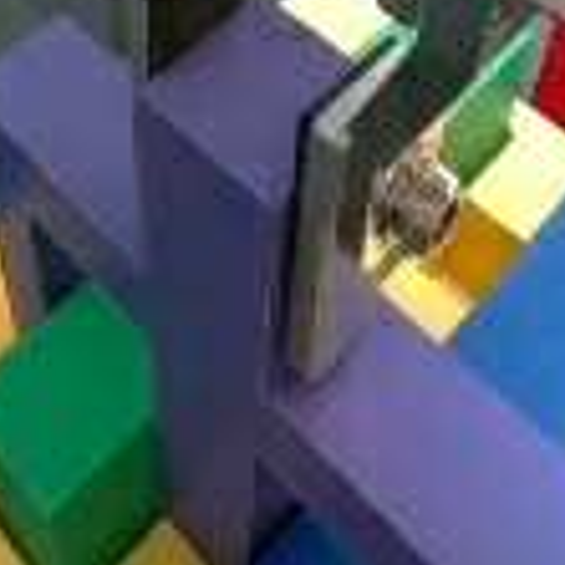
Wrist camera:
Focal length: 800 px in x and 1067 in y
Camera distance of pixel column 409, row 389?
5.8 inches
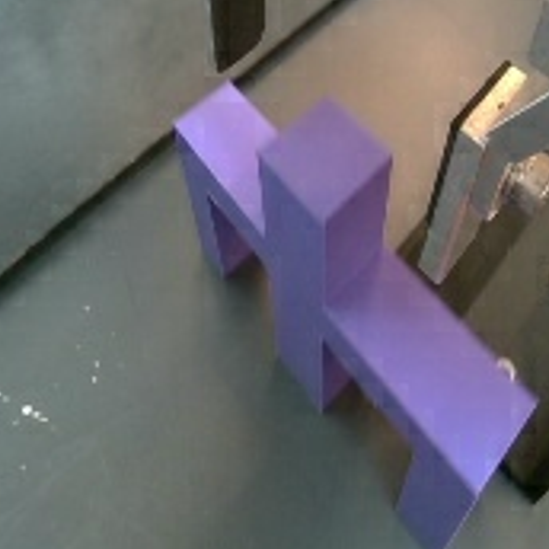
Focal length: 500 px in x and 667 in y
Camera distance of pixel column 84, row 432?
9.0 inches
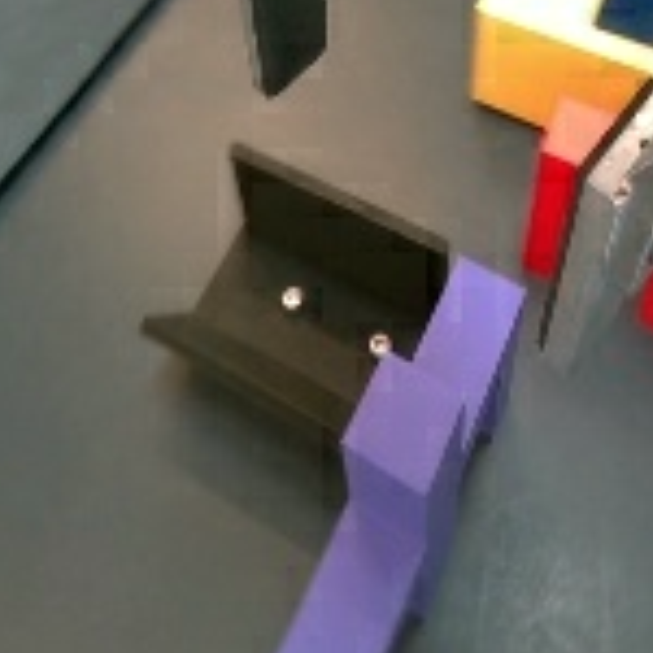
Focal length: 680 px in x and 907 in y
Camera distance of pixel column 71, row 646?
11.9 inches
